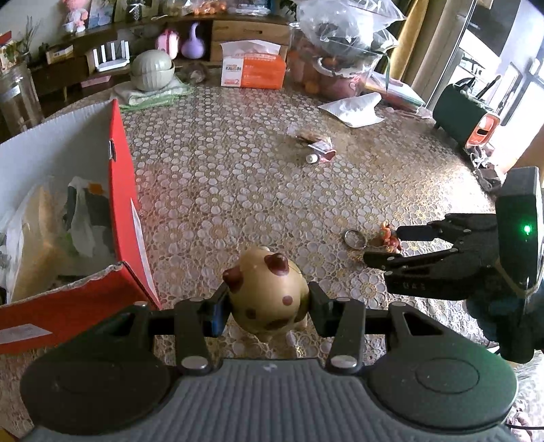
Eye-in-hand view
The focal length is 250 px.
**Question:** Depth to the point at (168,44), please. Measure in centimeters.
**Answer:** 119.6 centimeters.

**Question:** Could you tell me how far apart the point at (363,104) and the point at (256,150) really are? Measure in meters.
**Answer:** 0.283 meters.

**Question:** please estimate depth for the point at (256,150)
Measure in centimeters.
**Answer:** 36.0 centimeters.

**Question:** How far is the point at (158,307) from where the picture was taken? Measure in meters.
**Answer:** 0.192 meters.

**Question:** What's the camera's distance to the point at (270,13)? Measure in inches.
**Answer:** 51.5 inches.

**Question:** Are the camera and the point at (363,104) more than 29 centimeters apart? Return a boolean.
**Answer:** True

